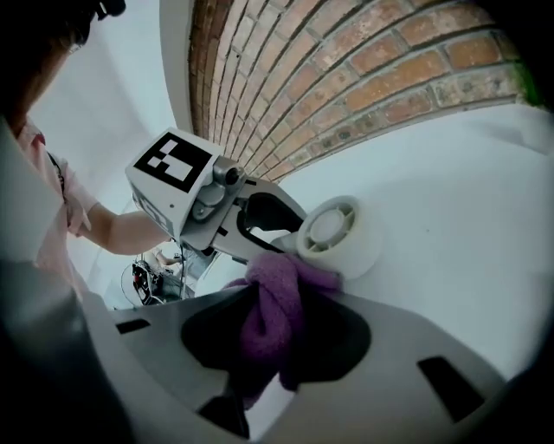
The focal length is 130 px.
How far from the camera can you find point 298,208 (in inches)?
6.47

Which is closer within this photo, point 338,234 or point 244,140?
point 338,234

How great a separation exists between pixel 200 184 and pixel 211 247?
57mm

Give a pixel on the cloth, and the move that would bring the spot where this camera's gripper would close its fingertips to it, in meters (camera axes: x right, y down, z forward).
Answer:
(269, 303), offset (0.001, 0.006, -0.024)

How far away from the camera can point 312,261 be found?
93mm

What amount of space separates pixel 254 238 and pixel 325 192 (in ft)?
0.570

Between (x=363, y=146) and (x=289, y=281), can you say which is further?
(x=363, y=146)

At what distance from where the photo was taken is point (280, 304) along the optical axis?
3.18 inches

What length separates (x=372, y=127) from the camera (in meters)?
0.228

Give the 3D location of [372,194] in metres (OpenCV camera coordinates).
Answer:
(0.123, -0.032, 0.147)

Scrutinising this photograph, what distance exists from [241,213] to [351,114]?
340mm

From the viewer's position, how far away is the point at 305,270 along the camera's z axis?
0.101m

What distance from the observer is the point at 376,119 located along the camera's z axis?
8.17 inches

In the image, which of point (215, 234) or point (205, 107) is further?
point (205, 107)

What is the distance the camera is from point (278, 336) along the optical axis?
0.069 metres

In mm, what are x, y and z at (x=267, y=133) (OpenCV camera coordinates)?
(-44, -339, 461)

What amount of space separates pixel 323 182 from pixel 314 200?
61mm

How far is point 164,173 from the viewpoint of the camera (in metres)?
0.079
